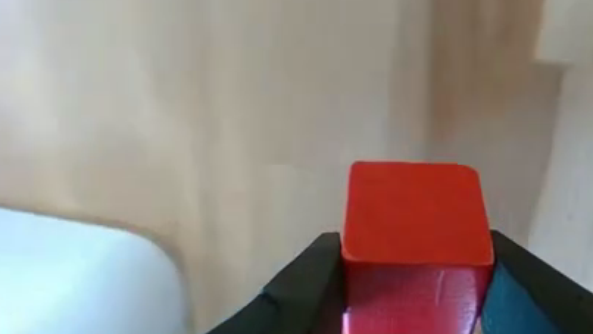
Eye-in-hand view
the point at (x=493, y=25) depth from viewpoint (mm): 137
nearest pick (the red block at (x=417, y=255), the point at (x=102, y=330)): red block at (x=417, y=255)
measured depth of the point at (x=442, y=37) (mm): 143
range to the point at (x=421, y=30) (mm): 144
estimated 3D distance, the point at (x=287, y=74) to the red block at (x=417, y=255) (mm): 95
